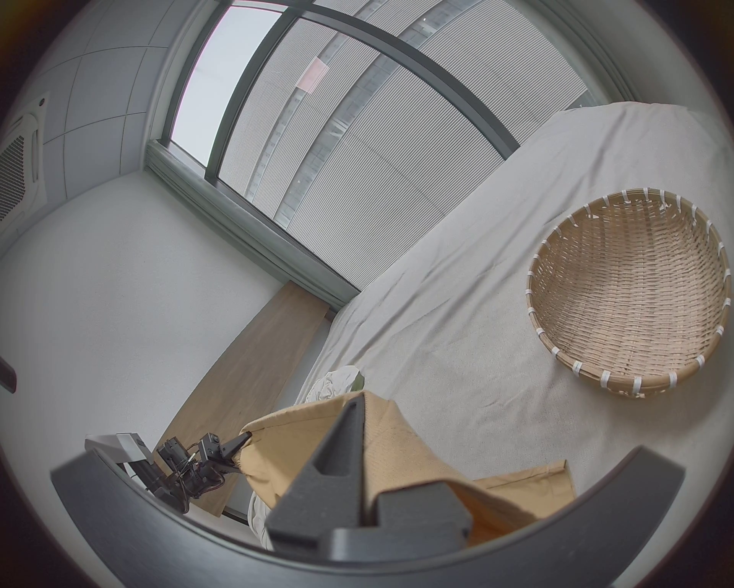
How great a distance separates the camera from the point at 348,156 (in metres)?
1.05

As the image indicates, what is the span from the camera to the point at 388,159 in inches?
40.15

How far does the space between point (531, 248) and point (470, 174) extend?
0.87 meters

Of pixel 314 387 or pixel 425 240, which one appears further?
pixel 425 240

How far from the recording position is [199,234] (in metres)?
1.26

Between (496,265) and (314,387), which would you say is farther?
(314,387)

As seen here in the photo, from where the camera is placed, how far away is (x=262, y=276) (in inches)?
57.42

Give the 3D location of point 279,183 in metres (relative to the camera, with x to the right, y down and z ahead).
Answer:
(-0.619, -0.786, 1.234)

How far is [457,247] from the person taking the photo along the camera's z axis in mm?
649

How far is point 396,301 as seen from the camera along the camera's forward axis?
31.18 inches

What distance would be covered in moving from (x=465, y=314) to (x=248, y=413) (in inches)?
41.72

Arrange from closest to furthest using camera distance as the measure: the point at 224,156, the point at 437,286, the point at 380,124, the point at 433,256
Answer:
the point at 437,286 → the point at 433,256 → the point at 380,124 → the point at 224,156

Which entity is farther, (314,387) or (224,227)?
(224,227)

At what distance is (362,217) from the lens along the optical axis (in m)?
1.25

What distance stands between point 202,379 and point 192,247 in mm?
997

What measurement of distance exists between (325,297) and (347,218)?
613 mm

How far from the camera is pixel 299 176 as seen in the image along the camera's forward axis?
1.18 metres

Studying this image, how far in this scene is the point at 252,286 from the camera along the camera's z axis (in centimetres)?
134.8

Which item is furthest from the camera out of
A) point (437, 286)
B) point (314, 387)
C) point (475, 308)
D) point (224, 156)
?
point (224, 156)

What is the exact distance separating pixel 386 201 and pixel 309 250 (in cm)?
69.4

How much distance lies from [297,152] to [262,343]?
4.043 ft

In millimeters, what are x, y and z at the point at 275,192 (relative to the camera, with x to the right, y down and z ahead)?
(-666, -745, 1276)

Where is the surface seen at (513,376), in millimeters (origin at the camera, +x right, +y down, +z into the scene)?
(219, 121, 239)
